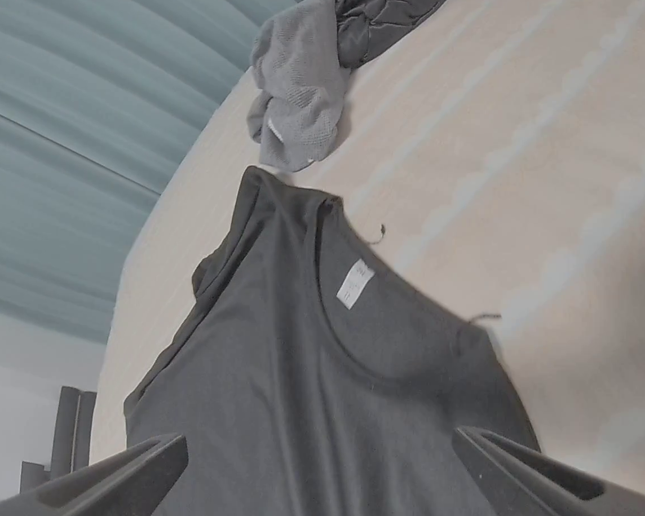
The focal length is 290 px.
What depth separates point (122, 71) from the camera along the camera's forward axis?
1.038 m

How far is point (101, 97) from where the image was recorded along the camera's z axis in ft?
3.514

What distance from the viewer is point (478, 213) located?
0.165m

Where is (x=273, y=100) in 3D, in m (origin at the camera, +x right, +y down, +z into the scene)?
(-0.056, -0.184, 0.319)

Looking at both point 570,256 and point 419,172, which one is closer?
point 570,256

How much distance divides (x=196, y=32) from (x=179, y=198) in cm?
85.1

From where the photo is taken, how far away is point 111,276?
1.711 metres

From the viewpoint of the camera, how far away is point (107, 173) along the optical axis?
1302 mm

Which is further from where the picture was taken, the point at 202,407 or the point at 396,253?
the point at 202,407

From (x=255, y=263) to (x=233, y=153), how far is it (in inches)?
14.19

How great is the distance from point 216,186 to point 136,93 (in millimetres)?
1064

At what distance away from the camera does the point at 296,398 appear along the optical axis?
0.640ft

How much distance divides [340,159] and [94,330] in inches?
104.45

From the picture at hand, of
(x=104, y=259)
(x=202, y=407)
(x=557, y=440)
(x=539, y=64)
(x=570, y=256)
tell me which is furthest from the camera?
(x=104, y=259)

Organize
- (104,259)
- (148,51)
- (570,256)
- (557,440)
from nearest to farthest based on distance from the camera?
(557,440) → (570,256) → (148,51) → (104,259)

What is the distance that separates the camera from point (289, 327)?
0.230 meters

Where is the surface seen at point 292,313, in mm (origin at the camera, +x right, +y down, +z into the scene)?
(-24, 45, 236)

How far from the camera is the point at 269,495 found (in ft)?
0.571

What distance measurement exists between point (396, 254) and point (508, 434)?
0.415ft

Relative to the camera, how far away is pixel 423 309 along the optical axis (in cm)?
16.4

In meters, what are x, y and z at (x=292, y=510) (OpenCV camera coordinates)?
(-0.019, 0.167, 0.151)

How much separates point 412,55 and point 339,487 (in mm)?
393

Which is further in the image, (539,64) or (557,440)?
(539,64)
